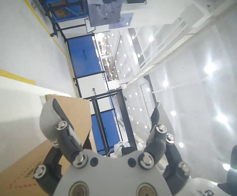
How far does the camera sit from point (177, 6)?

273 cm

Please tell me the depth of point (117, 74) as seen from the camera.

600 cm

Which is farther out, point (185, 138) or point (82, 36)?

point (185, 138)

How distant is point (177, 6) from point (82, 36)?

352 cm

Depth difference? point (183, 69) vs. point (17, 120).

387 cm

